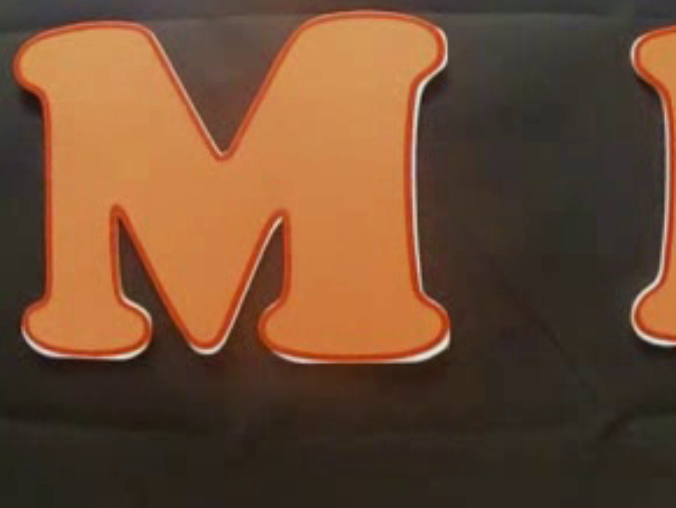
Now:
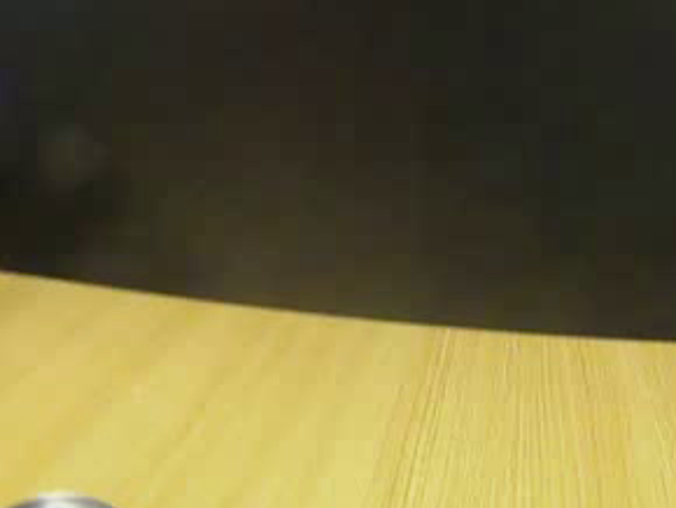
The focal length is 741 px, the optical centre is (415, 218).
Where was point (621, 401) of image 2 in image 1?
out of view
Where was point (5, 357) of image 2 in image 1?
out of view
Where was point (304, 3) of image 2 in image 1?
[207, 467]
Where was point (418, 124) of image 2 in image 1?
out of view
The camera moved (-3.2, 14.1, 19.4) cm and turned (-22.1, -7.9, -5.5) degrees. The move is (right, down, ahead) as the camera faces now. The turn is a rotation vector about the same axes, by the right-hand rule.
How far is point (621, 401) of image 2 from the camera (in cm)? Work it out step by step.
In image 1: out of view, so can't triangulate
Estimated depth: about 46.2 cm
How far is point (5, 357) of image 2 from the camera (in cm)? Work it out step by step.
In image 1: out of view, so can't triangulate
Estimated depth: about 47.8 cm
